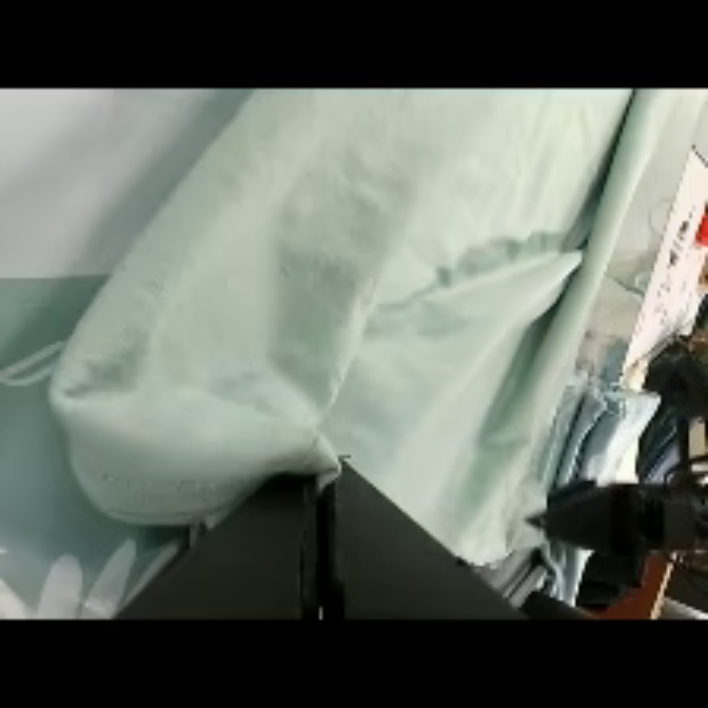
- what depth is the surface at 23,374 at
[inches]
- Looks like 6.5 inches.
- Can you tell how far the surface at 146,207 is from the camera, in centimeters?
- 18.1 centimeters or so.
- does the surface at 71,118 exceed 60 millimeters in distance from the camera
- Yes
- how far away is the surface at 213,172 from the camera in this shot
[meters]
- 0.191 meters from the camera.
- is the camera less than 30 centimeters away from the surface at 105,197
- Yes
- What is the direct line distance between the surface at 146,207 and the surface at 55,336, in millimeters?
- It comes to 38 millimeters.
